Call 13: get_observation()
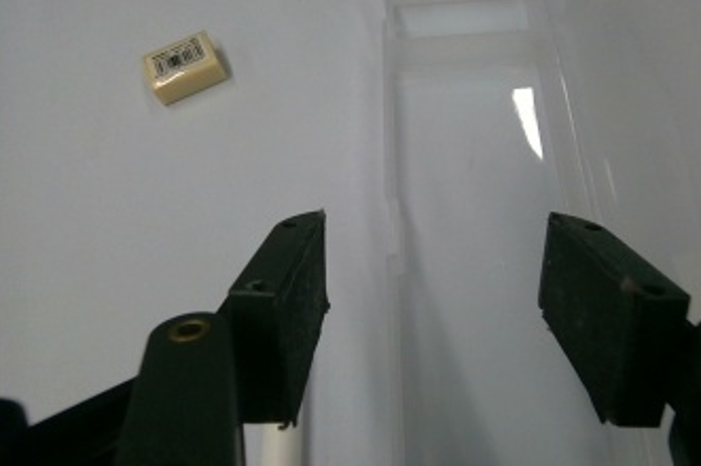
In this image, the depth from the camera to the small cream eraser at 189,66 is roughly 20.8cm.
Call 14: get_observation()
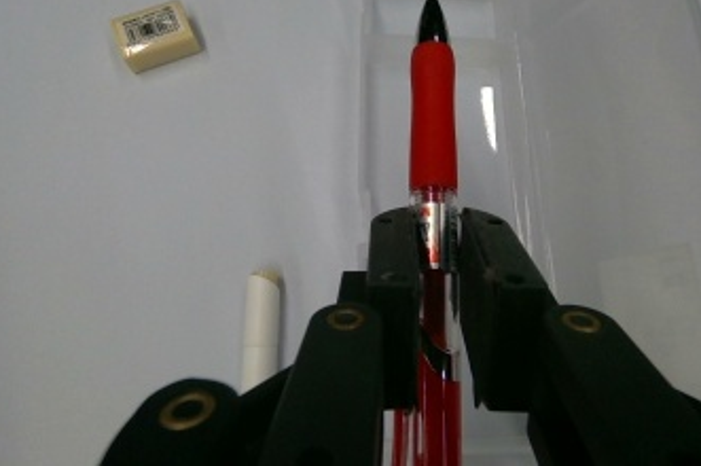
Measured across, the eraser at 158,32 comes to 3.3cm.
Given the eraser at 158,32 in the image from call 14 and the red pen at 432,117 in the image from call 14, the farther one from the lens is the eraser.
